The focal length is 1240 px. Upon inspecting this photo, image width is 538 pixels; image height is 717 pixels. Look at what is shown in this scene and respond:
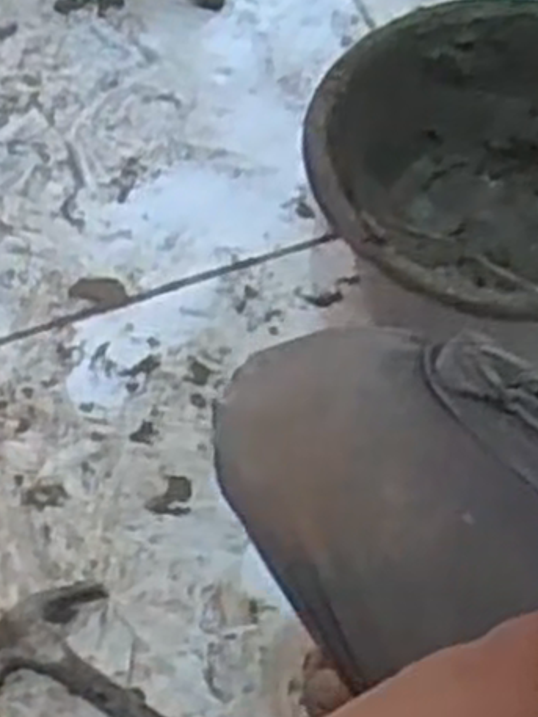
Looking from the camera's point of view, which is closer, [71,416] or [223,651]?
[223,651]

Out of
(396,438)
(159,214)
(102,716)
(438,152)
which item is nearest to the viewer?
(396,438)

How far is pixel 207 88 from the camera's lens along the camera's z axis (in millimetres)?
1161

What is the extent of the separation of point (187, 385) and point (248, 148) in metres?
0.245

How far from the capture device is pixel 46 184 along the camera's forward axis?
111.7 centimetres

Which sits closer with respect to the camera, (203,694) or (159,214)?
(203,694)

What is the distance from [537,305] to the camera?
0.791 metres

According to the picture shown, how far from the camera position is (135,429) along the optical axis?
38.74 inches

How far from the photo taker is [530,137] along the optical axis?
0.960m

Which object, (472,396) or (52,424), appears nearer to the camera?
(472,396)

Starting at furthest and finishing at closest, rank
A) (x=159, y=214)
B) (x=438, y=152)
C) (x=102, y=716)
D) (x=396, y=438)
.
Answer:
(x=159, y=214) → (x=438, y=152) → (x=102, y=716) → (x=396, y=438)

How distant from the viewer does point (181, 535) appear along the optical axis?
36.56 inches

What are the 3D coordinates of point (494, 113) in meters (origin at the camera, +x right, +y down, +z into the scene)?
(0.168, -0.181, 0.943)

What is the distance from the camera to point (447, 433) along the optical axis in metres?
0.489

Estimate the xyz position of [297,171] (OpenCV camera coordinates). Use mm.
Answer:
(25, -161, 1096)

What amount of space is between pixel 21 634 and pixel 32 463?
15.1 cm

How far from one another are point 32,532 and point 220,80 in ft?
1.545

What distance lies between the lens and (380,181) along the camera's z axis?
0.945m

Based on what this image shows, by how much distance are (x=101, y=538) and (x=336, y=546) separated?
476 millimetres

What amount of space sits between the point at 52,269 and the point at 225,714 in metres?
0.417

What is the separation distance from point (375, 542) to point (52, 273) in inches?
25.17

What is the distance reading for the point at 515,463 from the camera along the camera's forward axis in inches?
19.37

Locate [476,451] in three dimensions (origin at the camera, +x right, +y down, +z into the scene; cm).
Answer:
(8.2, 3.7, 49.0)
